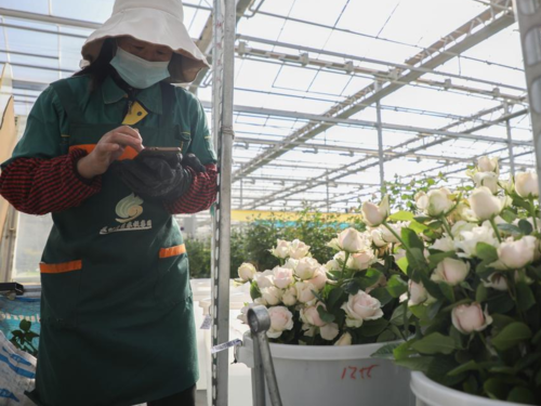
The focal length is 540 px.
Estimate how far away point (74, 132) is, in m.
1.30
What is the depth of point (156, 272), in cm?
133.4
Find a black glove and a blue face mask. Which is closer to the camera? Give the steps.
Black glove: at (155, 175), depth ≈ 124.3 cm
Blue face mask: at (139, 69), depth ≈ 138.8 cm
Depths: 124.3 < 138.8
Closer to the camera: black glove
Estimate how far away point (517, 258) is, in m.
0.72
